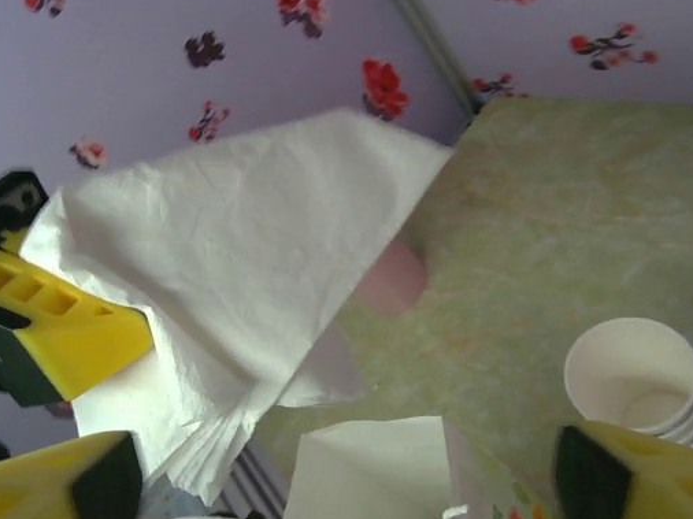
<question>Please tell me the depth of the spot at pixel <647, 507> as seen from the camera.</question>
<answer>6.9 centimeters</answer>
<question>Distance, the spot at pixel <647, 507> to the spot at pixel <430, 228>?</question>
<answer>78.3 centimeters</answer>
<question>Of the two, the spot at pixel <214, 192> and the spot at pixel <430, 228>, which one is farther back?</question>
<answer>the spot at pixel <430, 228></answer>
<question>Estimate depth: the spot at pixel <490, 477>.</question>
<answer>36.6 centimeters</answer>
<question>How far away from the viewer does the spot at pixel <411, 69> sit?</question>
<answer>91.7 centimeters</answer>
